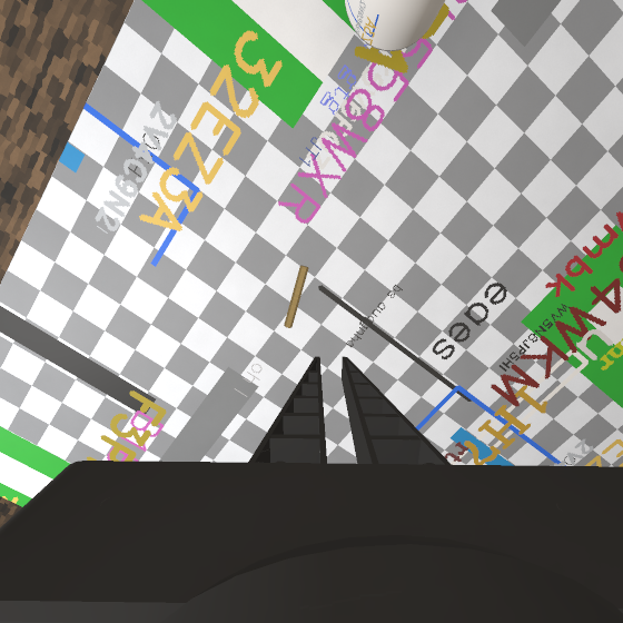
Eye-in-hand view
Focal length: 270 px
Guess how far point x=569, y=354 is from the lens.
Estimated at 0.201 metres.
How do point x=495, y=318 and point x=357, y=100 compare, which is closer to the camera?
Going with point x=357, y=100.
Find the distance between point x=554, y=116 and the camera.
It's roughly 0.163 metres from the lens.
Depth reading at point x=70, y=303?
Estimated at 0.190 metres.
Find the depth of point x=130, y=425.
Somewhere near 0.215 metres.
